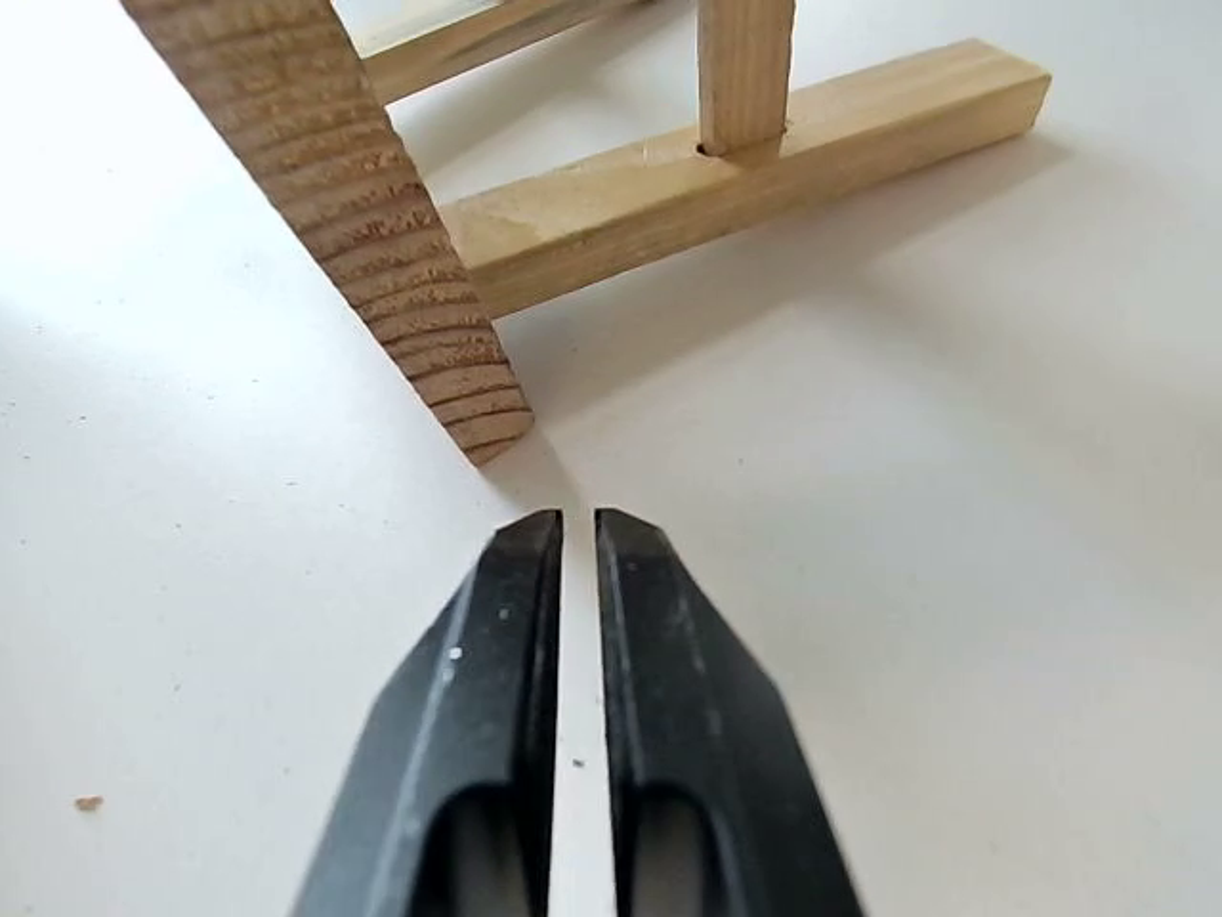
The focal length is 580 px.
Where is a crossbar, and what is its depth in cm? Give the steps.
Pixel: (743, 65)
Edges: (699, 78), (789, 78)
Size in the image = 789 - 699 = 90 px
Real size ≈ 2.6 cm
Depth = focal length · real size / size in the image = 580 · 2.6 / 90 = 16.8 cm
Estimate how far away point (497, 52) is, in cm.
24.5
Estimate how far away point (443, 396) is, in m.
0.144
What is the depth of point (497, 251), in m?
0.162
